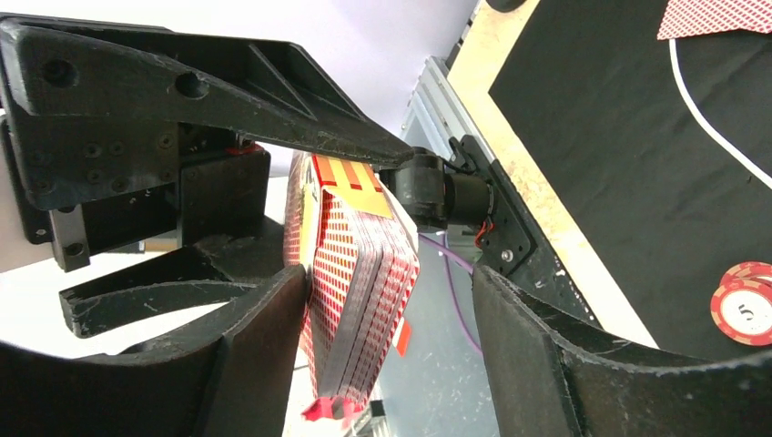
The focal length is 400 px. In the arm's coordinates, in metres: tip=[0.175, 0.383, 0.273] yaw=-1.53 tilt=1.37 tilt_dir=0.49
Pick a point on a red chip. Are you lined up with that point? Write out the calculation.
Red chip: at (741, 302)
Going straight down, the gripper lands at: (741, 306)
Error right in the image ≈ 0.000 m
Error up in the image ≈ 0.002 m
Image right, in the arm's axes = (cos(yaw), sin(yaw)) = (cos(-1.53), sin(-1.53)) = (0.041, -0.999)
Image up, in the arm's axes = (-sin(yaw), cos(yaw)) = (0.999, 0.041)
Move = error right * image right + error up * image up = 0.000 * (0.041, -0.999) + 0.002 * (0.999, 0.041) = (0.002, 0.000) m
Target = tip + move = (0.175, 0.383) + (0.002, 0.000) = (0.177, 0.383) m
Length of the move = sqrt(0.002^2 + 0.000^2) = 0.002 m
Lined up (within 0.02 m)? 0.002 < 0.02, so yes
